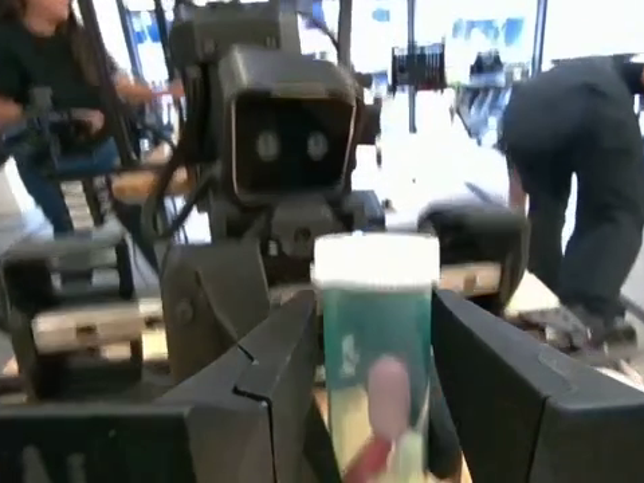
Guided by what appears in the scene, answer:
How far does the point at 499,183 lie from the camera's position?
3.32 meters

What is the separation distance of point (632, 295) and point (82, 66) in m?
2.40

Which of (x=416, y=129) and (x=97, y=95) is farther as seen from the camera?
(x=416, y=129)

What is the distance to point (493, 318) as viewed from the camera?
87 millimetres

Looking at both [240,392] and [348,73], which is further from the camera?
[348,73]

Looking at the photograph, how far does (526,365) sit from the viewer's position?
0.07 m

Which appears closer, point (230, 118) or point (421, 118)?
point (230, 118)

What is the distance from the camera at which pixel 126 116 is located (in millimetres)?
1516

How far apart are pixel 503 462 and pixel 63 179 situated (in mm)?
1655

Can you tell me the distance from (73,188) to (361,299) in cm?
162.3

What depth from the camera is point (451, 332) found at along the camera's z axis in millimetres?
92

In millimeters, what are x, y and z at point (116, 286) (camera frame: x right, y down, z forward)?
(-70, 15, 152)

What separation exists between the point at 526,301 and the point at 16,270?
1.931 feet

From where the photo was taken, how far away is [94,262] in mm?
144

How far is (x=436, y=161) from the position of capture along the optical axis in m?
3.98

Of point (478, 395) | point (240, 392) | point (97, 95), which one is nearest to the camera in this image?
point (240, 392)

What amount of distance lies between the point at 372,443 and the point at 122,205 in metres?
1.56

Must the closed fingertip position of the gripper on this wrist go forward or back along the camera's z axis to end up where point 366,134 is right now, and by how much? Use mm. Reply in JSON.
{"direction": "forward", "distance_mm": 56}

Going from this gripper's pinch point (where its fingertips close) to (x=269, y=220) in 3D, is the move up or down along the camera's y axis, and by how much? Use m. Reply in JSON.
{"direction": "up", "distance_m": 0.025}

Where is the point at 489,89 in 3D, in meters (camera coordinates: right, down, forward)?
(1.641, -1.495, 4.172)

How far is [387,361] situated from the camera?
0.281ft

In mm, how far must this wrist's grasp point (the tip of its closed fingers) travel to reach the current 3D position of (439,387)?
22

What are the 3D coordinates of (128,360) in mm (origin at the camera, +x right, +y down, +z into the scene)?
(-69, 42, 158)

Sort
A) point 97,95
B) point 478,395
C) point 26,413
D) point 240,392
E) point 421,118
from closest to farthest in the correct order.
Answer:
1. point 26,413
2. point 240,392
3. point 478,395
4. point 97,95
5. point 421,118

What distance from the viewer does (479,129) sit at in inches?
173.94

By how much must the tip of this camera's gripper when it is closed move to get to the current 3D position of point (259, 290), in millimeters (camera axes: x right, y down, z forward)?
(-33, -3, 18)
